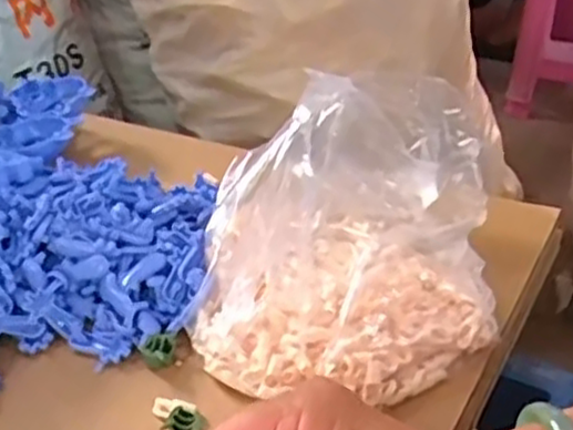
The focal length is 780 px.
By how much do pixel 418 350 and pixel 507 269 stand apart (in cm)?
12.2

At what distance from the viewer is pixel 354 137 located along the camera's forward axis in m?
0.514

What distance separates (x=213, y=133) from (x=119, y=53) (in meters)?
0.468

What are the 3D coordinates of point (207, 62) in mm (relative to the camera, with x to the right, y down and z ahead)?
(-96, -186, 956)

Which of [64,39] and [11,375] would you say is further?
[64,39]

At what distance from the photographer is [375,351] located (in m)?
0.420

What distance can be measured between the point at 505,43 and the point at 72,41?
1.272 m

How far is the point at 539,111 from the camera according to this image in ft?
5.728

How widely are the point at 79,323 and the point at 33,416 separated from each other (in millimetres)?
64

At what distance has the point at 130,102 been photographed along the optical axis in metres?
1.429

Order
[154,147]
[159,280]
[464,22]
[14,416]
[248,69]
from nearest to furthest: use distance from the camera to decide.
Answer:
1. [14,416]
2. [159,280]
3. [154,147]
4. [248,69]
5. [464,22]

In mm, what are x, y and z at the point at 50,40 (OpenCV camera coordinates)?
(-326, -241, 1092)

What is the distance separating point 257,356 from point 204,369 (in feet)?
0.120

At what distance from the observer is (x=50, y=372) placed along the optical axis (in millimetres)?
466

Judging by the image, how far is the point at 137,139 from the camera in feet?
2.294

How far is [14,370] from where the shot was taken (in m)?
0.465

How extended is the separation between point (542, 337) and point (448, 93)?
30.16 inches

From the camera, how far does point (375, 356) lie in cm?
41.9

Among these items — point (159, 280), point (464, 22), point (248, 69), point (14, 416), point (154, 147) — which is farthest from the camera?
point (464, 22)

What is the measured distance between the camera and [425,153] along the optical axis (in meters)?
0.524

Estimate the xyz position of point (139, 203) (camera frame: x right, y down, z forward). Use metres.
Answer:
(-0.103, -0.008, 0.550)

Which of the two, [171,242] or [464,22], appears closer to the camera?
[171,242]

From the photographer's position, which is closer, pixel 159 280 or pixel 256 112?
pixel 159 280
